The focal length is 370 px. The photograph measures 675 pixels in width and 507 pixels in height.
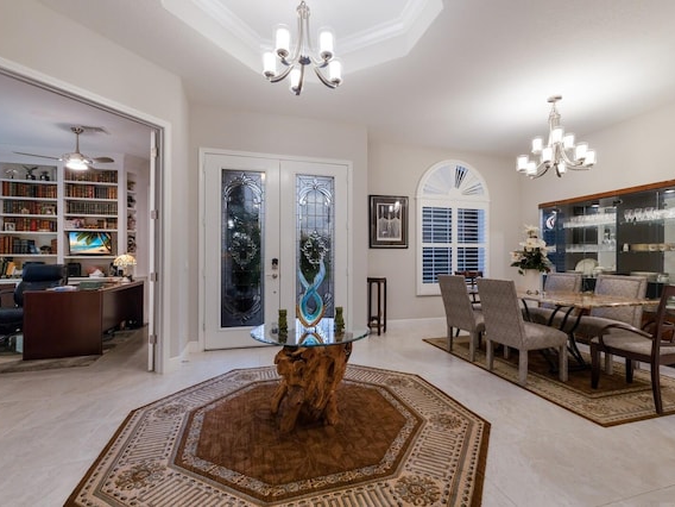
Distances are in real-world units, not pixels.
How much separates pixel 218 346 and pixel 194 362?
0.49 metres

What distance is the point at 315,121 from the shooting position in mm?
4930

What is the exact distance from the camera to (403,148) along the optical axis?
6.04 meters

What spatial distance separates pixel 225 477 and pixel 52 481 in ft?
3.14

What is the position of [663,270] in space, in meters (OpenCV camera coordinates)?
(3.73, 0.20, 4.16)

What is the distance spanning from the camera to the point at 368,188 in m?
5.86

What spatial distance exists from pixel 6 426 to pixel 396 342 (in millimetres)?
3859

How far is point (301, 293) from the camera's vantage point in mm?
4821

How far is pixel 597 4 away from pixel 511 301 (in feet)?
7.86

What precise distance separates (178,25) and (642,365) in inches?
220

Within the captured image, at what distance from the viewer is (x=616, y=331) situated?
11.5 ft

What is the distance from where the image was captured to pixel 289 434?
2536 mm

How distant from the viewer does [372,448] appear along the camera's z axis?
7.78ft

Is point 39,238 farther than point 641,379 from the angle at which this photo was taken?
Yes

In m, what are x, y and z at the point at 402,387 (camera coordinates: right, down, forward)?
(0.59, 1.21, 3.34)

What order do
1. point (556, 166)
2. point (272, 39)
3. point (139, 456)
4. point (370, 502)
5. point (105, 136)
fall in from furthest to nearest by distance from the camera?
point (105, 136), point (556, 166), point (272, 39), point (139, 456), point (370, 502)

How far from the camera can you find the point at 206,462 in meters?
2.24

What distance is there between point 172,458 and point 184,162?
3061 mm

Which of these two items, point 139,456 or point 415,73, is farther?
point 415,73

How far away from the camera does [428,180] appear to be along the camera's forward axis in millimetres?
6142

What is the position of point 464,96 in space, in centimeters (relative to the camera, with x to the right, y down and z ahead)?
(146, -180, 425)

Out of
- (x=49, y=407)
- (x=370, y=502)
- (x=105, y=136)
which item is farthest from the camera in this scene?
(x=105, y=136)

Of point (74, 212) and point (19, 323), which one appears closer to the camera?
point (19, 323)
